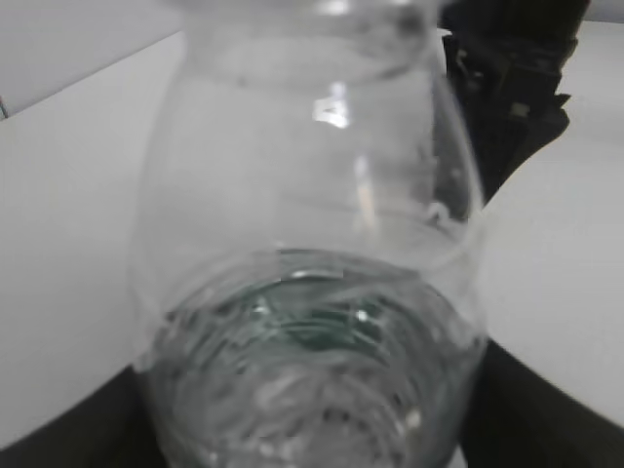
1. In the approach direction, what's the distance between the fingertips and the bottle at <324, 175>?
The bottle at <324, 175> is 19.6cm ahead.
